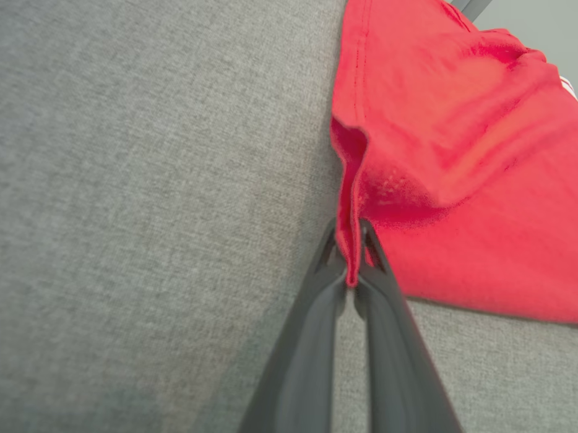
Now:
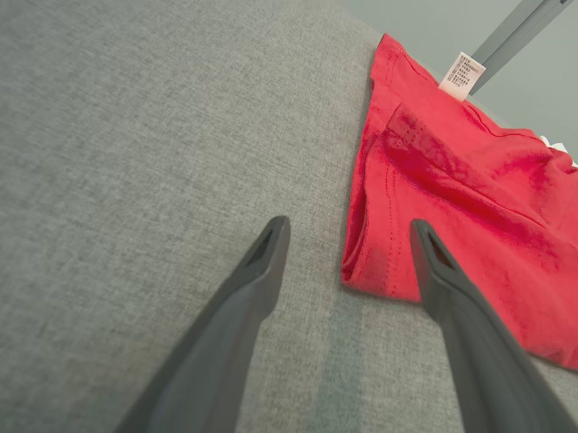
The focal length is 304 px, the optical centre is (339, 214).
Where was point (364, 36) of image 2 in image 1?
out of view
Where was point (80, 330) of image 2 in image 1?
[140, 62]
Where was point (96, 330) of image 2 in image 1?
[152, 65]
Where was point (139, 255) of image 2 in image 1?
[178, 31]
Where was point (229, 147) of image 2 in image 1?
out of view
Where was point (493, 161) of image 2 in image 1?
[469, 43]
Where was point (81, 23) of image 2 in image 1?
out of view
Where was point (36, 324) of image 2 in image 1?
[108, 52]
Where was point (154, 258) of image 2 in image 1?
[189, 35]
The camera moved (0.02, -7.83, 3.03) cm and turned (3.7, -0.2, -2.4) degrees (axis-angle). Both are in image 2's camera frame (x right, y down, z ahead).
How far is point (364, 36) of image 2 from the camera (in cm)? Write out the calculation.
Match in image 1: out of view, so can't triangulate
Depth by eye ~ 23.8 cm
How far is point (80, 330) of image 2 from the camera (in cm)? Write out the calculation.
Match in image 1: (140, 62)
Lens distortion: too large to triangulate
Depth by eye ~ 7.5 cm
